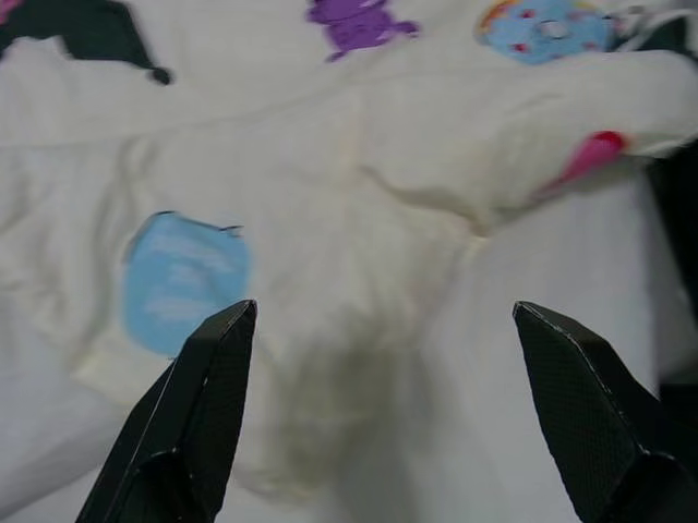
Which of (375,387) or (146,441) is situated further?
(375,387)

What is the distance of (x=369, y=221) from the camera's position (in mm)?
288

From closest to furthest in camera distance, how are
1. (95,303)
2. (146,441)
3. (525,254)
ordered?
(146,441) → (95,303) → (525,254)

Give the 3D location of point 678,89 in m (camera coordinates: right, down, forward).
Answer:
(0.221, -0.111, 0.292)

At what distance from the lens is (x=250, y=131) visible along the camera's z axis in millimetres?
315

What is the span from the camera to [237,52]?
39.7cm

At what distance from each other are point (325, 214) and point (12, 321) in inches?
7.68

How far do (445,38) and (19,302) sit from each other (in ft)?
1.323

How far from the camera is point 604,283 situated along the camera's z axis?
1.162ft

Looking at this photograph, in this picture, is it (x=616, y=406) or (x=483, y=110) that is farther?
(x=483, y=110)

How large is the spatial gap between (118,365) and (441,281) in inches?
8.09

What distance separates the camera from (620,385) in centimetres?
7.6

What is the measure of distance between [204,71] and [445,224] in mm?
255

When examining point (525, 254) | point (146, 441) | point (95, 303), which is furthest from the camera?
point (525, 254)

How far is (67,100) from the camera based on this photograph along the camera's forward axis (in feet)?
1.150

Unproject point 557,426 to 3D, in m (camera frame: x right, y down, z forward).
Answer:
(0.043, 0.036, 0.090)

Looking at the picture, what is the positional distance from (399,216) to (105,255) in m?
0.183

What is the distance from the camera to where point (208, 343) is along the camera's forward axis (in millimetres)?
86

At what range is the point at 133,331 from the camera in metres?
0.255

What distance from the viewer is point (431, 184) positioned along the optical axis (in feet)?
0.925

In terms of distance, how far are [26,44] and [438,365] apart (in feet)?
1.389

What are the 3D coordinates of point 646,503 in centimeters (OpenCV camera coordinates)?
(4.6, 3.9, 6.8)

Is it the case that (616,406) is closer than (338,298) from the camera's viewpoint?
Yes
